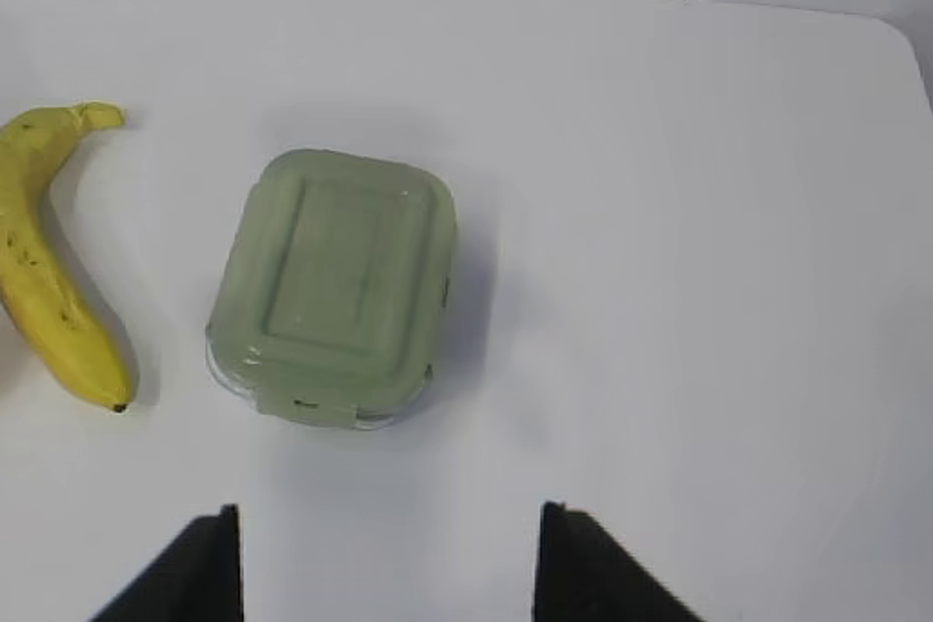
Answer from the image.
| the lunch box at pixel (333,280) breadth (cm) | 10.3 |
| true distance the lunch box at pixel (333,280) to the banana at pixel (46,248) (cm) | 14.8 |
